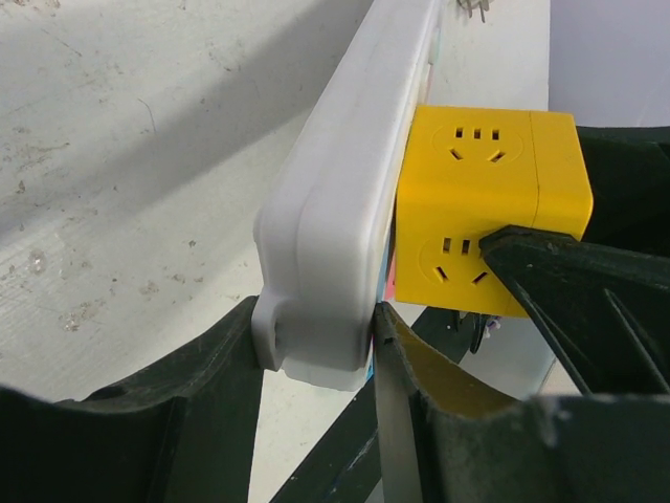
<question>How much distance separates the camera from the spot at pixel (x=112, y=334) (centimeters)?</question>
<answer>Its depth is about 23 centimeters.</answer>
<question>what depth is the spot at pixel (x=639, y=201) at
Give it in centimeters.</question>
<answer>Estimated at 19 centimeters.</answer>
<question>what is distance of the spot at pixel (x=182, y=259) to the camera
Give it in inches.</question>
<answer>10 inches from the camera.</answer>
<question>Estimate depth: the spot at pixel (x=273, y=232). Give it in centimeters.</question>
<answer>I'd estimate 11 centimeters.</answer>
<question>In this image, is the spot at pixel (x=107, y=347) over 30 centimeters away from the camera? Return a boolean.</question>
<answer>false</answer>
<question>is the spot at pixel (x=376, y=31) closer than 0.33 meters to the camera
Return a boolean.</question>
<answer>true</answer>
